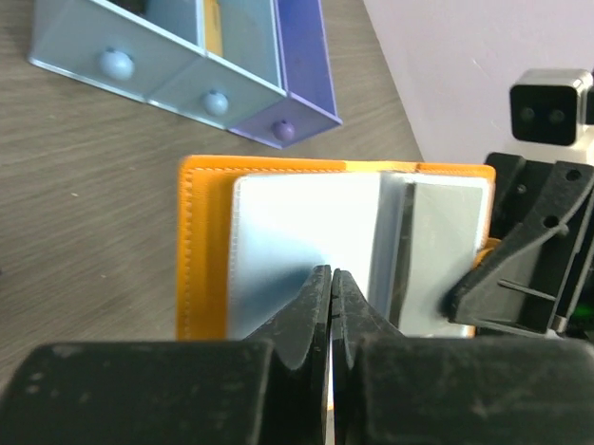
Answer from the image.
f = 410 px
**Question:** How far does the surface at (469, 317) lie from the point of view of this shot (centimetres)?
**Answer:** 19

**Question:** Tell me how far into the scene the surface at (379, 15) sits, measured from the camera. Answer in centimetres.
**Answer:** 70

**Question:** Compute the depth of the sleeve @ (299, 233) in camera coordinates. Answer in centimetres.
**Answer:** 14

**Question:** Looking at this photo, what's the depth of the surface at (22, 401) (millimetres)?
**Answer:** 33

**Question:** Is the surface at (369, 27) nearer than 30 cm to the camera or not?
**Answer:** no

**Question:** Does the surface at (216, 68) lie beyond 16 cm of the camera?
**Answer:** yes

